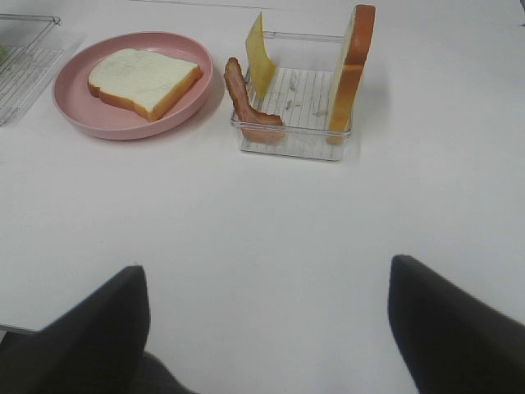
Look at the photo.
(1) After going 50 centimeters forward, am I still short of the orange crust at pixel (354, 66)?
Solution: no
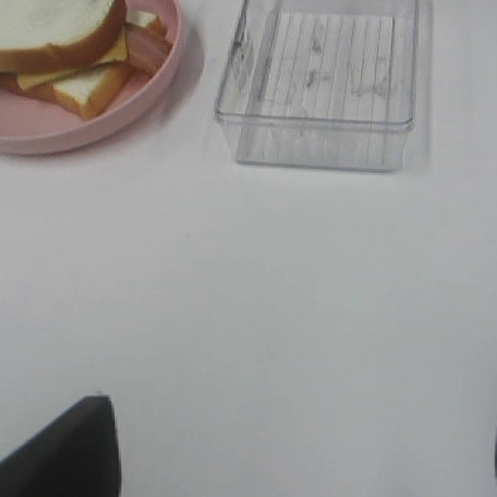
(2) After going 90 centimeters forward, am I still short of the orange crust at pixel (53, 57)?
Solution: no
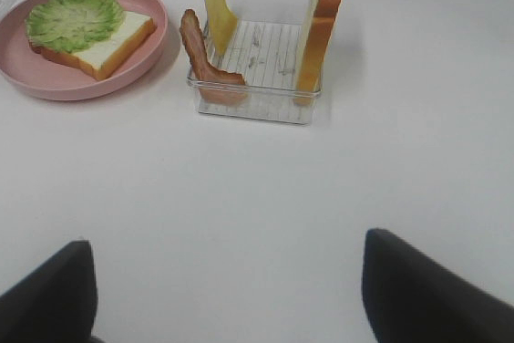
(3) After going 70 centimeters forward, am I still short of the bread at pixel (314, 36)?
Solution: no
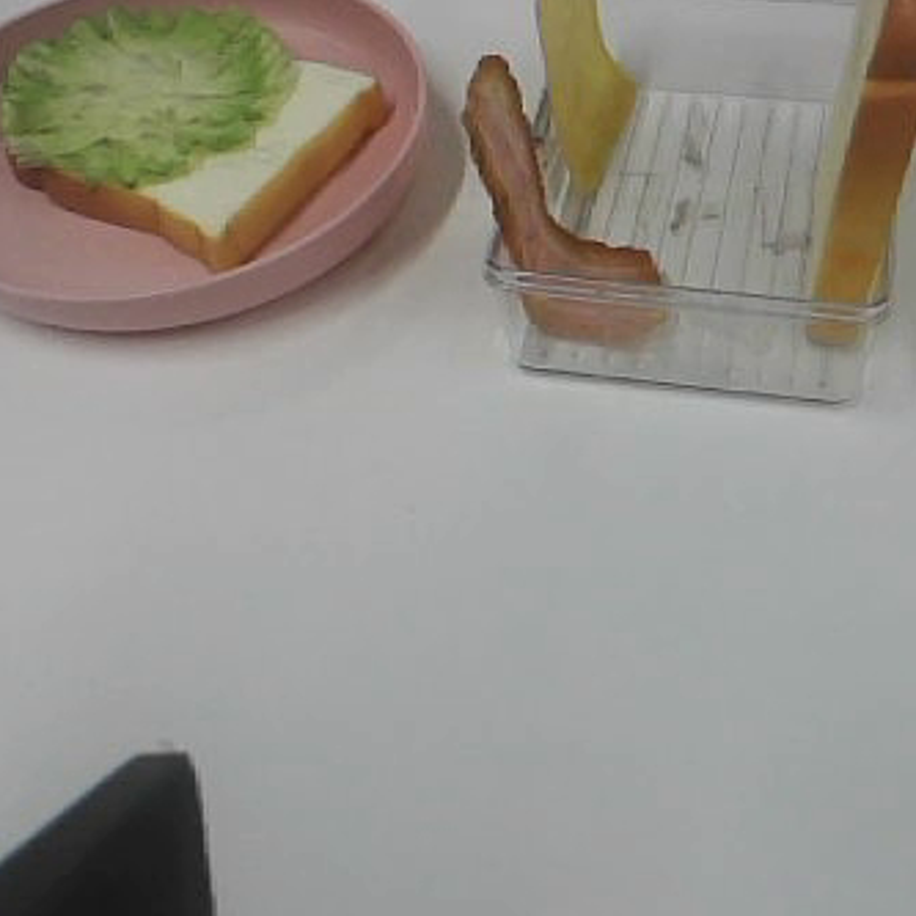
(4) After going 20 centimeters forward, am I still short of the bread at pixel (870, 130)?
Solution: yes
